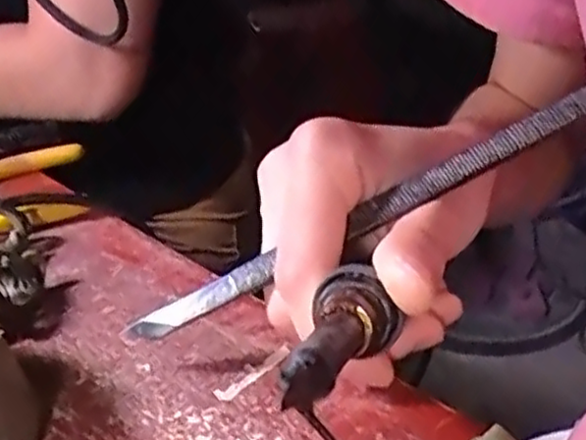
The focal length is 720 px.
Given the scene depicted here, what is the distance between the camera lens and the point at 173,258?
0.292 metres

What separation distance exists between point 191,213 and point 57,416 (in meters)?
0.480

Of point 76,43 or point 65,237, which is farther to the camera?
point 76,43

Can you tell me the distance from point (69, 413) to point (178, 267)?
0.083 m

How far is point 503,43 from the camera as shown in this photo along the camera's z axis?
1.275 feet

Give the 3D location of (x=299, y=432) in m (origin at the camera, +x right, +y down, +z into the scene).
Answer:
(0.002, 0.058, 0.196)

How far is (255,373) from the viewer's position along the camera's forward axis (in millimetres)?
220

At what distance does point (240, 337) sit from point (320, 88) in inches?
62.84

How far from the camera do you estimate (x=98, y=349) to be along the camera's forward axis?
242 mm

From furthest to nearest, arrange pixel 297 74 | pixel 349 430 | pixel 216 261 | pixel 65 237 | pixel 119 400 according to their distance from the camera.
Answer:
pixel 297 74 > pixel 216 261 > pixel 65 237 > pixel 119 400 > pixel 349 430

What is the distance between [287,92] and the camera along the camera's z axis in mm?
1739

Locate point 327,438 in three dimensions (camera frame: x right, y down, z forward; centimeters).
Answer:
(0.9, 5.9, 19.3)

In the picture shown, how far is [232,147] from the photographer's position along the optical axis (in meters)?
1.620

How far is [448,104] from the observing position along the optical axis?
189.9 centimetres

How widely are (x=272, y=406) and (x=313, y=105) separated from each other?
1.609m

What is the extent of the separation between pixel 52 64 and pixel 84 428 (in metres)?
0.352

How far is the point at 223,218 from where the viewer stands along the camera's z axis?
0.711 meters

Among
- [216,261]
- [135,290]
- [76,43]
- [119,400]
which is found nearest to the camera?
[119,400]

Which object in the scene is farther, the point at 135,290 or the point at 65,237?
the point at 65,237

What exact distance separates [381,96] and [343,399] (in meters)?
1.704

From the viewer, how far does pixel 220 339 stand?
0.782 ft

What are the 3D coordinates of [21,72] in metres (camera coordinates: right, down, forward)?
(-0.188, -0.102, 0.500)

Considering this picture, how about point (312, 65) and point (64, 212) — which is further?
point (312, 65)
